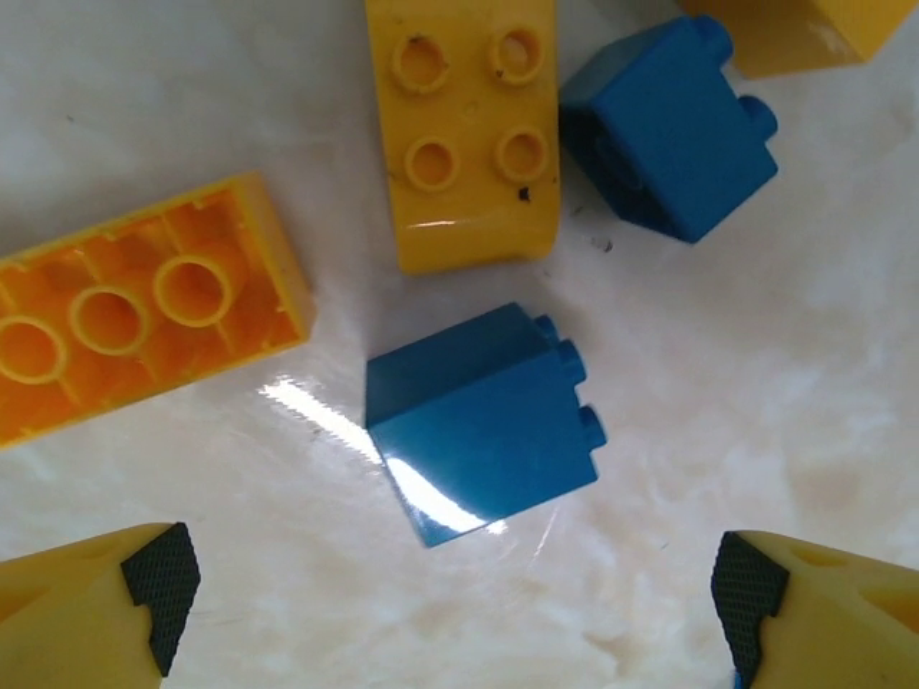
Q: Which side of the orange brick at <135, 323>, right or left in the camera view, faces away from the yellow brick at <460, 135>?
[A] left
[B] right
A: A
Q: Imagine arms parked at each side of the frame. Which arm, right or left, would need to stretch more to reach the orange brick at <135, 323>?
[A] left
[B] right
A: B
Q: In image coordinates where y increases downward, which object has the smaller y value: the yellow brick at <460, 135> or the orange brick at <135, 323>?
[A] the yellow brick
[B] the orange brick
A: A
